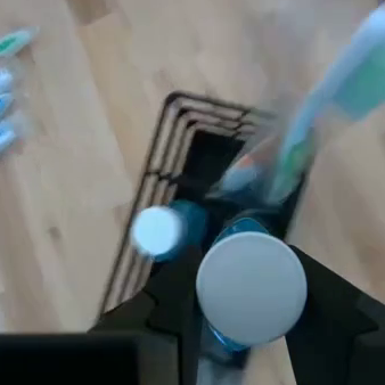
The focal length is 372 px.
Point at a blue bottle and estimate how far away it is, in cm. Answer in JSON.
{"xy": [241, 297], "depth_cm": 7.6}
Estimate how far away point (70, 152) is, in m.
0.296
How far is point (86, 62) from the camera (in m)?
0.299
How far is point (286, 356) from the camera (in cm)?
25.8
